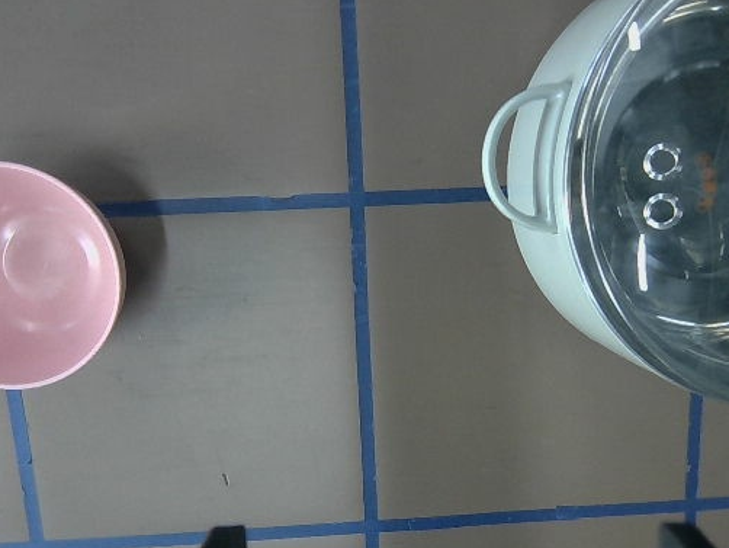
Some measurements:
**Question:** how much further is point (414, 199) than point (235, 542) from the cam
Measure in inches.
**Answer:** 12.3 inches.

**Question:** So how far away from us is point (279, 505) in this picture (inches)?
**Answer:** 19.1 inches.

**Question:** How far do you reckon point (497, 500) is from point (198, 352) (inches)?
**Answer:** 9.5 inches.

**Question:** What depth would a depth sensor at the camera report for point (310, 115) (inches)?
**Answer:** 17.4 inches.

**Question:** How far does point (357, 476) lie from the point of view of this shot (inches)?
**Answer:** 19.0 inches.

